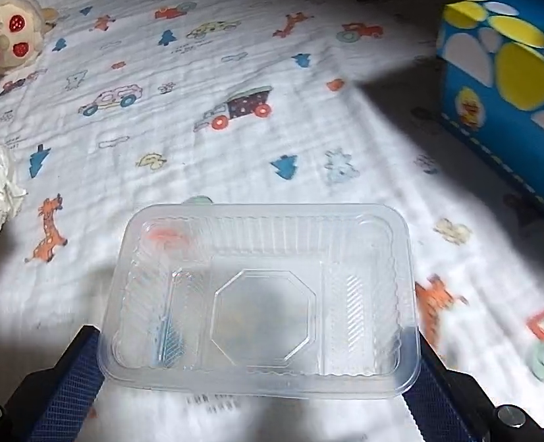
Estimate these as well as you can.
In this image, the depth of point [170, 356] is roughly 4.4 in.
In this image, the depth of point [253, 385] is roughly 3.8 in.
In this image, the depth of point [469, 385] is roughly 3.3 in.
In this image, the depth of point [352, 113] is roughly 9.9 in.
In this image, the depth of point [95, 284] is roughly 7.5 in.
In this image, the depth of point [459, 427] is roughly 2.8 in.
